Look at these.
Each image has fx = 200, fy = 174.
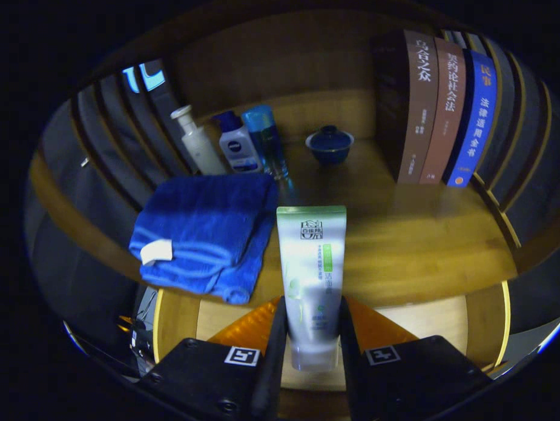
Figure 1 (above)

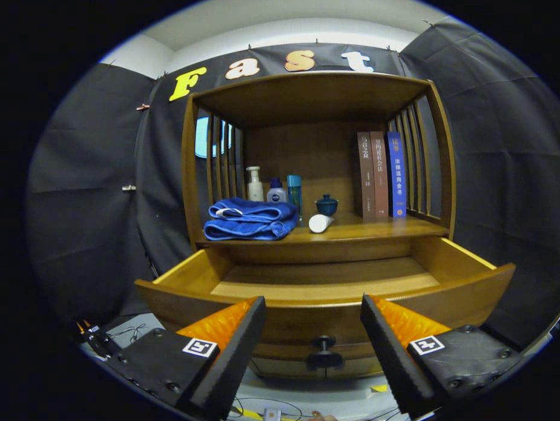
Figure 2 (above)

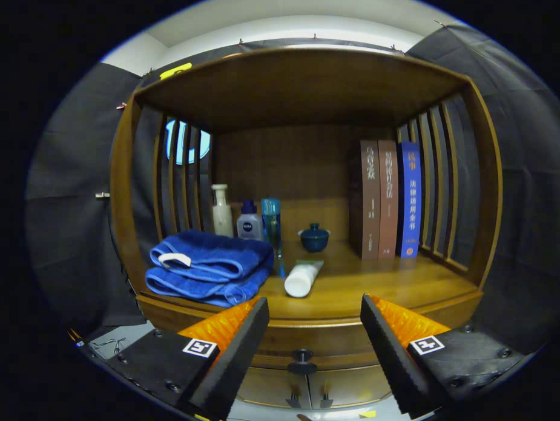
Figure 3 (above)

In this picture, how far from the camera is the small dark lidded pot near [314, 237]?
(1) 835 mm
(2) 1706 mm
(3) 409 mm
(3)
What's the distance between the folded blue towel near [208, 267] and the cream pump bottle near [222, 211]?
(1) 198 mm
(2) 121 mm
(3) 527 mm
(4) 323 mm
(1)
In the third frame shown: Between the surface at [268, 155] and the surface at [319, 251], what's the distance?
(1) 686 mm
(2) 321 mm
(2)
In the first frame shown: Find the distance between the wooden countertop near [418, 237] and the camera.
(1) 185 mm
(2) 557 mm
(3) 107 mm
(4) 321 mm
(1)
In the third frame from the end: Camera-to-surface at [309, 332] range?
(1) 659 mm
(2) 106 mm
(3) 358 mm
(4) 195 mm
(2)
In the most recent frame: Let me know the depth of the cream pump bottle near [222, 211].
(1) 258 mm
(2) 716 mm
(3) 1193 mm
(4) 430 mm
(4)
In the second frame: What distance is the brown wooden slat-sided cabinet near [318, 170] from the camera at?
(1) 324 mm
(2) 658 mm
(2)
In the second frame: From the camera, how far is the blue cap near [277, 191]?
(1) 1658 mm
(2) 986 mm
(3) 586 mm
(3)
